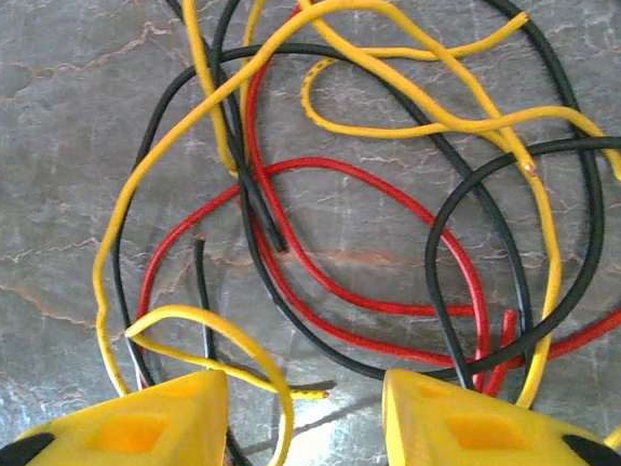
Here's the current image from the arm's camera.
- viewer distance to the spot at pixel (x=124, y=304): 16.8cm
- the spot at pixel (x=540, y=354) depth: 11.2cm
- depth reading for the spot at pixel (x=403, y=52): 13.2cm
